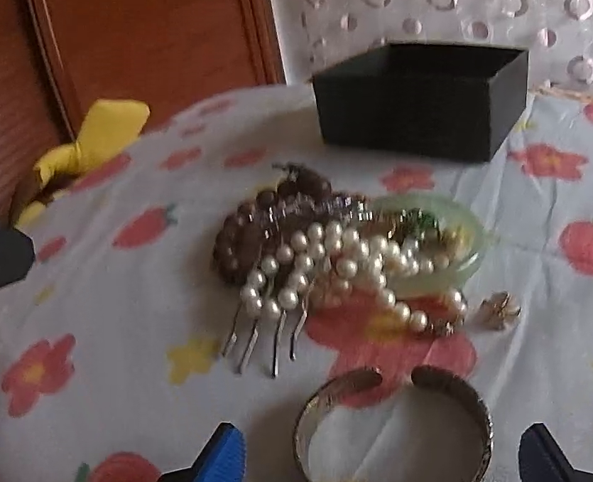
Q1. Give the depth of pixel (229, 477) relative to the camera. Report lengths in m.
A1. about 0.097 metres

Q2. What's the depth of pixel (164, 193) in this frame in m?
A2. about 0.331 metres

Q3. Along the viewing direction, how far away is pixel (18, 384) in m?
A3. about 0.193 metres

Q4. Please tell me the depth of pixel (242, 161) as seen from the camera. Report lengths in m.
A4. about 0.344 metres

